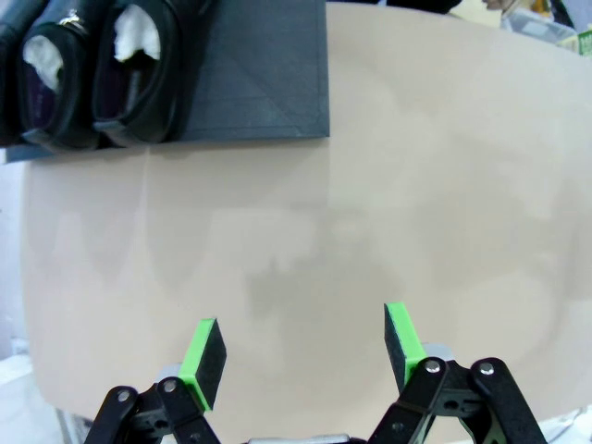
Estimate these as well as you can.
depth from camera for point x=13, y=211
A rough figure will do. approximately 424 mm
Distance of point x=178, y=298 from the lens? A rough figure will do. approximately 380 mm
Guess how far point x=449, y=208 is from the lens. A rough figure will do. approximately 373 mm
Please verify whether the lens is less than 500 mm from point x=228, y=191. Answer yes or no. yes
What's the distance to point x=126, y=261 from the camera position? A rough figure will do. approximately 383 mm
